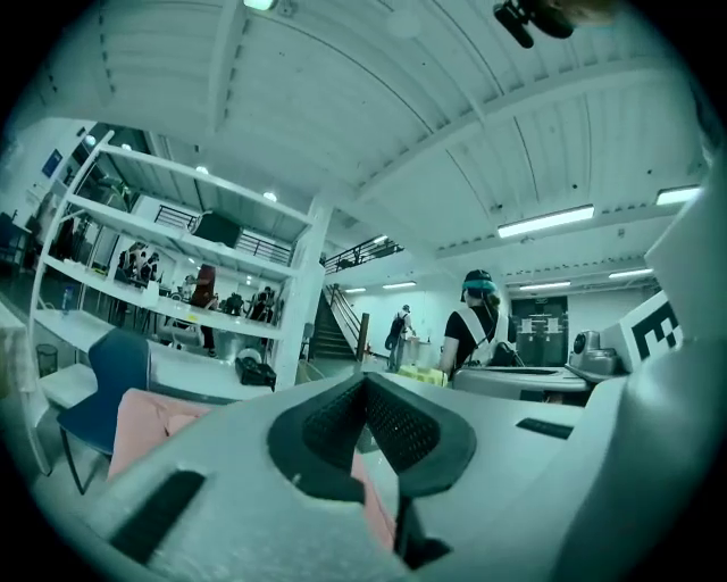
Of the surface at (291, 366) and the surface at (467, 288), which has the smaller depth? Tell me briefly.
Looks like the surface at (467, 288).

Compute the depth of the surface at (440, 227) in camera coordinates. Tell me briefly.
Maybe 249 cm.

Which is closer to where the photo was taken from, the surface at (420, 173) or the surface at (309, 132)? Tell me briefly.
The surface at (309, 132) is closest.

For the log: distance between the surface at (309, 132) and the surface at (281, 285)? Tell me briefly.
About 152 cm apart.

